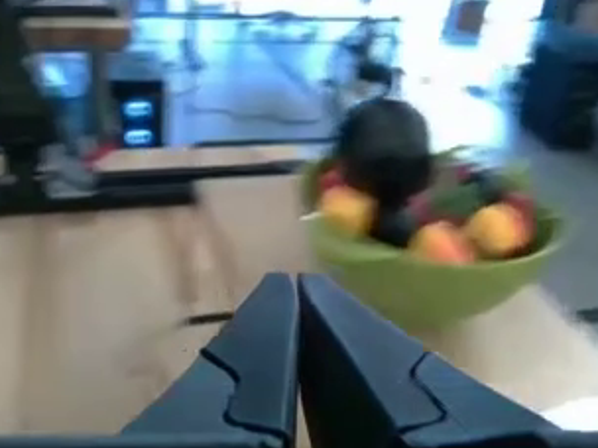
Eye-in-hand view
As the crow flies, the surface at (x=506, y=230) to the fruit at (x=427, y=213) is 0.04 m.
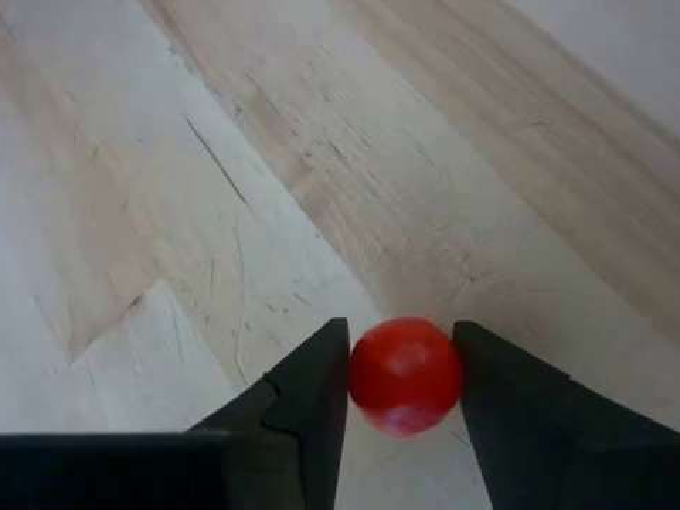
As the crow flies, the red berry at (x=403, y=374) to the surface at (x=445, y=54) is 0.08 m.
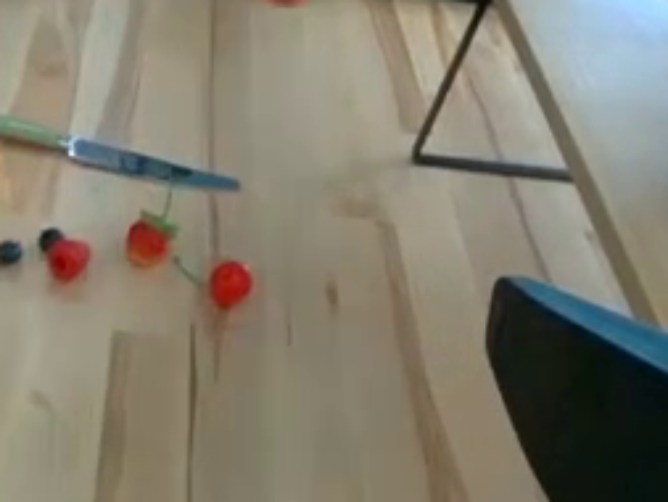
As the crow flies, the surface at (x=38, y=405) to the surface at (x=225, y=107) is 0.28 m.
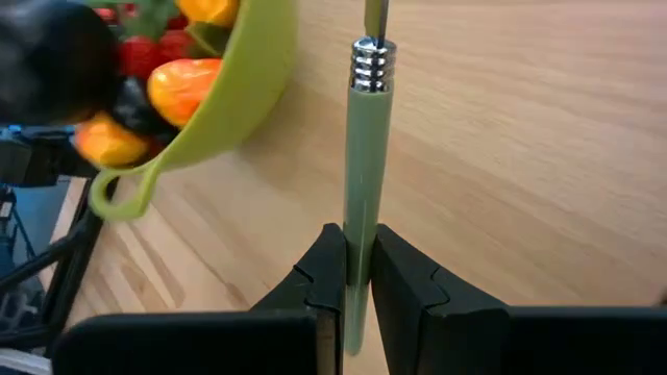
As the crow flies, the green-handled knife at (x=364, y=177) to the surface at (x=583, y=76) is 0.09 m.
